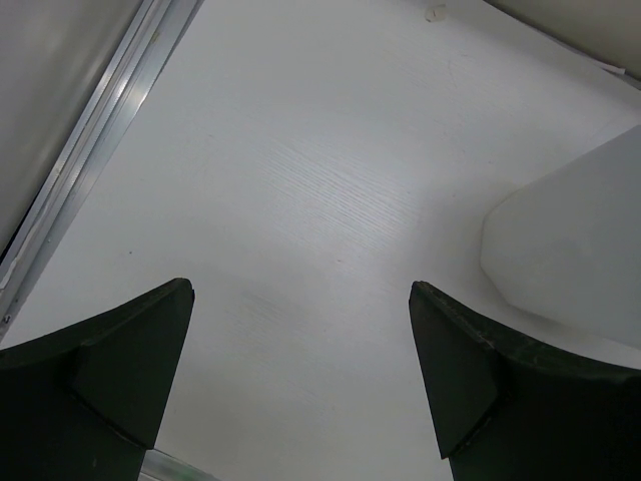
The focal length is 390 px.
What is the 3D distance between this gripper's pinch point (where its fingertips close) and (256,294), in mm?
333

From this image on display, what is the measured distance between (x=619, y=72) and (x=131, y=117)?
65.6 cm

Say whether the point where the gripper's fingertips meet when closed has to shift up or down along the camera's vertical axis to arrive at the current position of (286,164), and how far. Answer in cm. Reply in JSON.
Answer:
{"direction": "up", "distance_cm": 11.5}

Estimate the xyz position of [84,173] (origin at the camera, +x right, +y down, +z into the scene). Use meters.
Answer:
(-0.282, -0.087, 0.481)

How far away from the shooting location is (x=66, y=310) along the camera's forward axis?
1.497ft

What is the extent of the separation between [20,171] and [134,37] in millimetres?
219

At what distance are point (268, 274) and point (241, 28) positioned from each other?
1.024 ft

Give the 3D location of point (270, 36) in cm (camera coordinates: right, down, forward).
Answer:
(-5.3, -26.4, 49.7)

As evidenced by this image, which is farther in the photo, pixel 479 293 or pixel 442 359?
pixel 479 293

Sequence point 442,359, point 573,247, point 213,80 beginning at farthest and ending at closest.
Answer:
1. point 213,80
2. point 573,247
3. point 442,359

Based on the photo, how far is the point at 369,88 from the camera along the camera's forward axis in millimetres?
503

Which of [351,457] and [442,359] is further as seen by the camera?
[351,457]

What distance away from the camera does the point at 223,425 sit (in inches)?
18.17

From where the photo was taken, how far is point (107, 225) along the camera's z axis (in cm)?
46.7

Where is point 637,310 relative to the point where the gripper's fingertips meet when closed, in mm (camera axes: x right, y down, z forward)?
(204, 24, 89)

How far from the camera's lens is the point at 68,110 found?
48.8 centimetres

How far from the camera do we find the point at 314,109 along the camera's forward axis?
19.50 inches

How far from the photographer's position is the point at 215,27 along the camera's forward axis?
492 millimetres

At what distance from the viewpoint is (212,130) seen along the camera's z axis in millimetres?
484

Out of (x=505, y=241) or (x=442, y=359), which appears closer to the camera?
(x=442, y=359)

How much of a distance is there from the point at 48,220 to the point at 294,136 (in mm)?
322

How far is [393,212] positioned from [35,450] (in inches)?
17.97

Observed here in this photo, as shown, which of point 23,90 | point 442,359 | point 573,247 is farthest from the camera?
point 23,90

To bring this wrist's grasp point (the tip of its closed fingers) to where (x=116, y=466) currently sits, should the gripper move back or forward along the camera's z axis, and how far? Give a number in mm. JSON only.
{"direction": "back", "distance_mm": 52}

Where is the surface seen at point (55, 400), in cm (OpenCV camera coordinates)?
(-5.0, 3.0, 7.5)

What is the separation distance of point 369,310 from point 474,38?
38.5 cm

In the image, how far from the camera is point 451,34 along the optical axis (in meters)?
0.517
